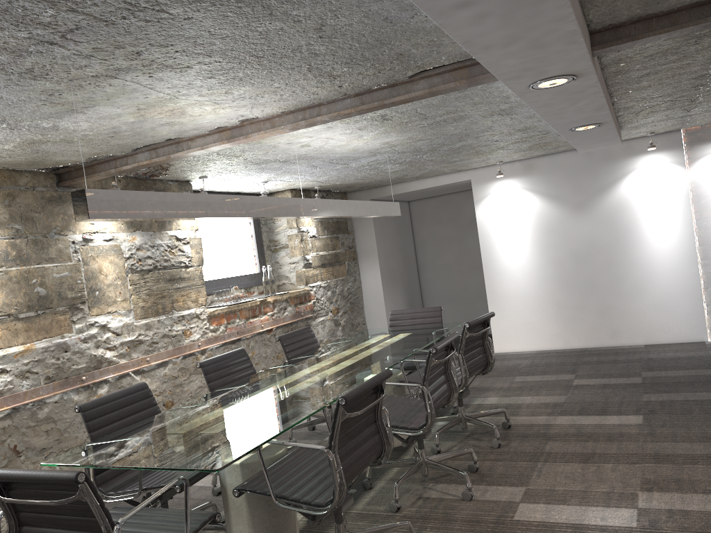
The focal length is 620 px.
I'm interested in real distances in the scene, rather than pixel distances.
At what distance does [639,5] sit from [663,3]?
10 cm

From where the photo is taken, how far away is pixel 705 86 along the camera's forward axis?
3723 mm

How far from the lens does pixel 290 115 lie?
3.22 meters

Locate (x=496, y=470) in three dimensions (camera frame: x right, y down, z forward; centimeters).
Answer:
(83, 119, 360)

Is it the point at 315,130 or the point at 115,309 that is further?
the point at 115,309

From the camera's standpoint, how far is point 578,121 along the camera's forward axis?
3.97 metres

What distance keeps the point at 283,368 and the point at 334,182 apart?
3052mm

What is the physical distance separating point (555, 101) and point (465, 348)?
1667mm

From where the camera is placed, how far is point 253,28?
2.03 metres

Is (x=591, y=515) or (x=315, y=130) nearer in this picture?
(x=591, y=515)

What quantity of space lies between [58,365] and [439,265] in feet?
19.3

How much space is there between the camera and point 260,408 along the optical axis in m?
2.89

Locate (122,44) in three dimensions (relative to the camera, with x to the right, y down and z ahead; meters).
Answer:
(-0.76, -0.73, 2.02)

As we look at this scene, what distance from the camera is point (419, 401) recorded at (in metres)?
3.68

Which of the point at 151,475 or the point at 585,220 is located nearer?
the point at 151,475

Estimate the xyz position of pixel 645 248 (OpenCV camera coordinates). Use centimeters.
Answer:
(301, -19, 639)

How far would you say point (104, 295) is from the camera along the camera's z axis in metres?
4.17

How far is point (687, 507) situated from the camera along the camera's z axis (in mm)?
2829

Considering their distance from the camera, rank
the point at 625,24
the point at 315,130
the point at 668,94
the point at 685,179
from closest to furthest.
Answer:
the point at 625,24 < the point at 315,130 < the point at 668,94 < the point at 685,179

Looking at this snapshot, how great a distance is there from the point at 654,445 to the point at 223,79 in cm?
315

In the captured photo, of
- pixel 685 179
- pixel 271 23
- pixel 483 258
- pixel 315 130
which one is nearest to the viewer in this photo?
pixel 271 23

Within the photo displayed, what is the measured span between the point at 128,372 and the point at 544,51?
3317 millimetres

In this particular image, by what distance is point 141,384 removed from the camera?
3332 millimetres
